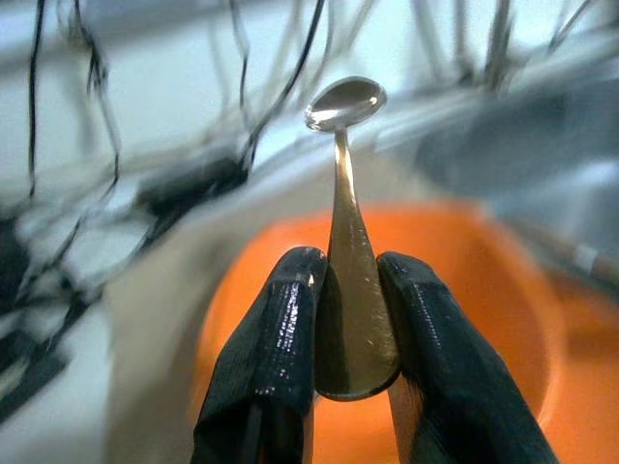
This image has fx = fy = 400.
Point (x=29, y=170) to point (x=92, y=111), how far?
A: 95 millimetres
B: 10 millimetres
C: 21 millimetres
D: 44 millimetres
A: 95 millimetres
Determine whether point (x=545, y=42) or point (x=92, y=111) is closer to the camera.
A: point (x=545, y=42)
B: point (x=92, y=111)
B: point (x=92, y=111)
Which is further off, point (x=440, y=145) or point (x=379, y=330)?
A: point (x=440, y=145)
B: point (x=379, y=330)
A: point (x=440, y=145)
